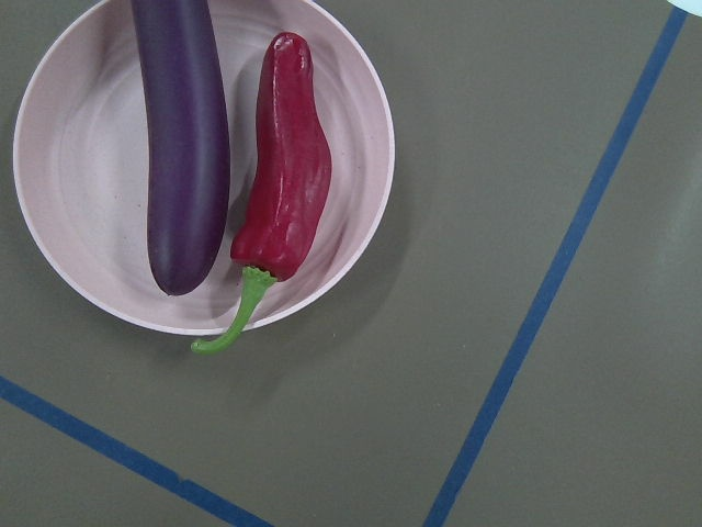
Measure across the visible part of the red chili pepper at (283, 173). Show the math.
Physical size ≈ 14.8 cm
Edge pixels: (245, 326), (312, 61)
Size in the image = sqrt((312 - 245)^2 + (326 - 61)^2) = 273 px
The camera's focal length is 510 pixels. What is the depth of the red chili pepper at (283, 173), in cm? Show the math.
Depth = focal length * physical size / size in the image = 510 * 14.8 / 273 = 27.6 cm
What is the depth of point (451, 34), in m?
0.313
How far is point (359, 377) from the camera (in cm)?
28.7
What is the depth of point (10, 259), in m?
0.285
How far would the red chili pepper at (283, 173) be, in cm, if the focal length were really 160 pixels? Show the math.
Depth = focal length * physical size / size in the image = 160 * 14.8 / 273 = 8.7 cm
